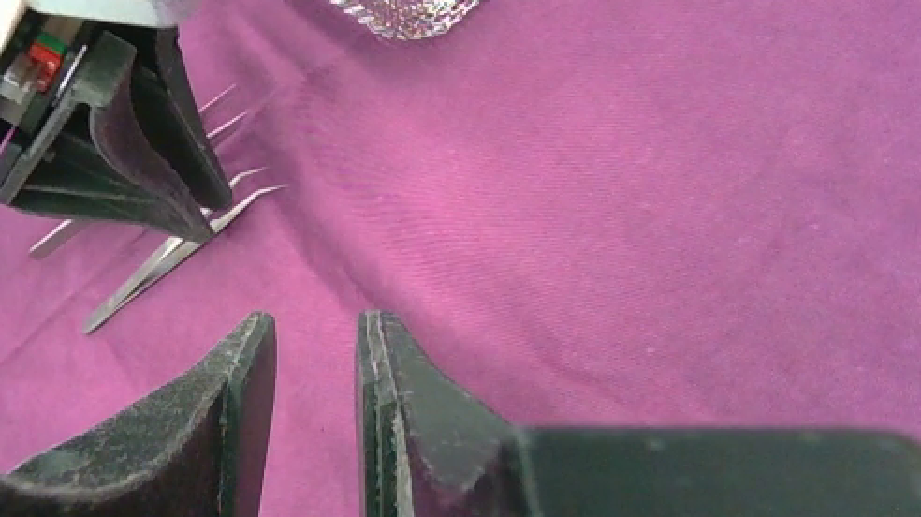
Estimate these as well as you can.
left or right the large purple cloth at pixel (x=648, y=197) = Right.
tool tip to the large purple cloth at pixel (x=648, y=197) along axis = 9.9 centimetres.
